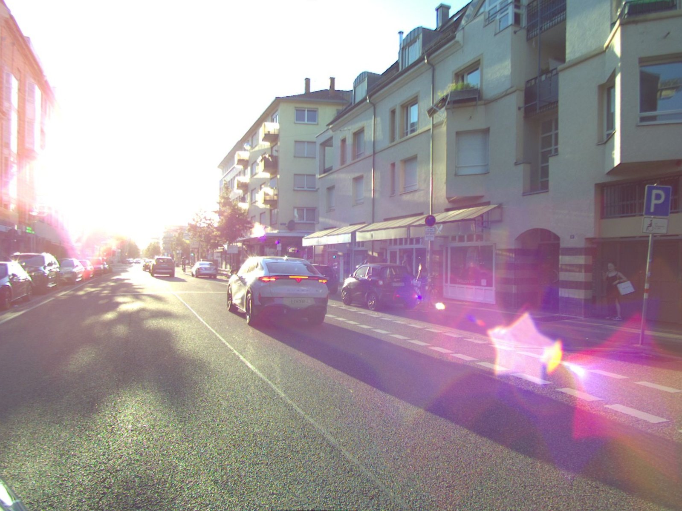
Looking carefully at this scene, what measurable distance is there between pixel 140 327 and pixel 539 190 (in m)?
13.9

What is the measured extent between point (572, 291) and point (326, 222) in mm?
18339

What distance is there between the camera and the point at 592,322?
12075 millimetres

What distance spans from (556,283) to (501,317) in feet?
11.9

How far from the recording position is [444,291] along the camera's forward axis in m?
18.6

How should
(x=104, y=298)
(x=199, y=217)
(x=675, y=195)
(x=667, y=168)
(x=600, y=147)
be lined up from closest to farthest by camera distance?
(x=675, y=195) < (x=667, y=168) < (x=600, y=147) < (x=104, y=298) < (x=199, y=217)

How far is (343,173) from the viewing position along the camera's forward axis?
27055 millimetres

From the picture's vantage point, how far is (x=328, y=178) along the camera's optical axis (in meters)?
29.1

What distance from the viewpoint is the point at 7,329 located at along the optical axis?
354 inches

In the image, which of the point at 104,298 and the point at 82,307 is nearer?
the point at 82,307

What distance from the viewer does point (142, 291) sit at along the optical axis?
19832mm

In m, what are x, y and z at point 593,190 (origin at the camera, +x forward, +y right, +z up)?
(12.61, 7.18, 1.82)

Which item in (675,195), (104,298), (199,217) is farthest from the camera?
(199,217)

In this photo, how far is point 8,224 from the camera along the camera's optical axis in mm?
22660

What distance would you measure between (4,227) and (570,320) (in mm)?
26785

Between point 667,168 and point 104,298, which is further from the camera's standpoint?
point 104,298

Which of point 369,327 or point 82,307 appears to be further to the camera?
point 82,307

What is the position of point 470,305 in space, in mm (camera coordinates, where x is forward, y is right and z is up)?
(16466, 4896, -1825)

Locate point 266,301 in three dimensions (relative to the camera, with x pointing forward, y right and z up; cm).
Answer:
(870, -154, -92)

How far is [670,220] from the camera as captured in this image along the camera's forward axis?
881cm

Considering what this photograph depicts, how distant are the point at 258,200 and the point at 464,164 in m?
32.1

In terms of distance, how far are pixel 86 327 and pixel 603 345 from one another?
36.5 feet

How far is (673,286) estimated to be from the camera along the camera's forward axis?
1210cm
